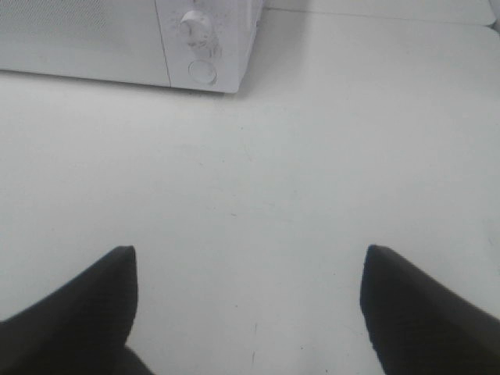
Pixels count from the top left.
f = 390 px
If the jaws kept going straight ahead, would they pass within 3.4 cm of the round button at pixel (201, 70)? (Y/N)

N.

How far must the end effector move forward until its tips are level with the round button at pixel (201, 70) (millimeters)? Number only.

412

